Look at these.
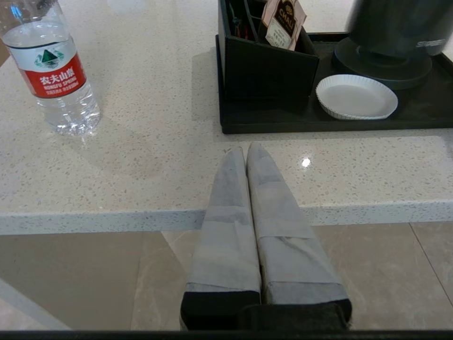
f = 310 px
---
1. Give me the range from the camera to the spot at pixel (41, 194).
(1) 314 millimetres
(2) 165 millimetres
1
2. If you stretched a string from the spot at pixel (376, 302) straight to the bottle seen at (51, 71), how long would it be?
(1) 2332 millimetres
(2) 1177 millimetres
2
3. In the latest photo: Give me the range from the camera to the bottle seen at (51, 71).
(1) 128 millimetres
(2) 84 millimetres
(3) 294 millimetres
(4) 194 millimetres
3
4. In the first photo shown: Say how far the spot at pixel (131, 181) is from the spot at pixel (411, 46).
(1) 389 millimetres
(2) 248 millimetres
1
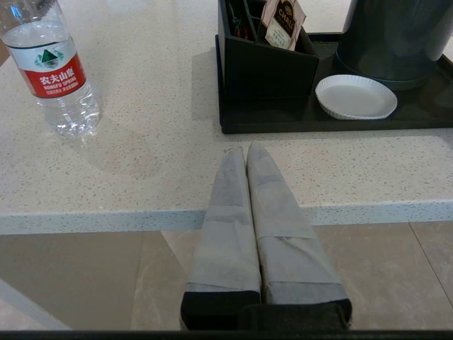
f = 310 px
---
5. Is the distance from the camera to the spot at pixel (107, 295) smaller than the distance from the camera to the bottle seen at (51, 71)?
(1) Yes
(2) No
2
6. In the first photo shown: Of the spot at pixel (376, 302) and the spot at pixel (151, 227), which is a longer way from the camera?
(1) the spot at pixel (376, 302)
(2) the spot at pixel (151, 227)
1
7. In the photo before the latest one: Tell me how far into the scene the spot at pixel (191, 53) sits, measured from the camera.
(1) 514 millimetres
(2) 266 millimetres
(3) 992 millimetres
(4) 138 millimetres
1
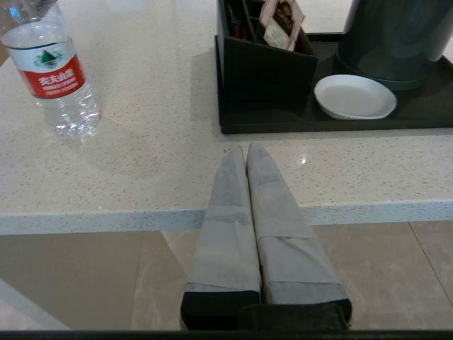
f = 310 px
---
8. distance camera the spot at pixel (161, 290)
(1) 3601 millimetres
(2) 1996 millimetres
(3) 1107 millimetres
3
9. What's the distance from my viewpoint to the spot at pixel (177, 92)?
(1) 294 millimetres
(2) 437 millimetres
2
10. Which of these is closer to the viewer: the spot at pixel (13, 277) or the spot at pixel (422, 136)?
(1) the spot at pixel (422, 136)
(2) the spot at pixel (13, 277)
1
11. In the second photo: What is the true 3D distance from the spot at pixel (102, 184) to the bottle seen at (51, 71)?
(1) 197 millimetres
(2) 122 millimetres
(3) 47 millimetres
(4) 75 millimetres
2
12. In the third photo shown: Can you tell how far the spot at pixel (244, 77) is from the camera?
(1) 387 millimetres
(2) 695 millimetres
1
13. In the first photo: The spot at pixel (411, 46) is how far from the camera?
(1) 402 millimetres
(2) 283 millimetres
1
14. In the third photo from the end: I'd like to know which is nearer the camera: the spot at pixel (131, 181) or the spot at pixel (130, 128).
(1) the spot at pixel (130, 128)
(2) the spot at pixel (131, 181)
2
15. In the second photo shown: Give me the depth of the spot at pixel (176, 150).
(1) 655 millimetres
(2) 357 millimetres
2
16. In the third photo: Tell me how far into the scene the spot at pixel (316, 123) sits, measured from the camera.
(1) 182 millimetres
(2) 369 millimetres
2
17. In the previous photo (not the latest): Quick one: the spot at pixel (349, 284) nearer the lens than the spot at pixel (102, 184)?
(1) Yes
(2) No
2
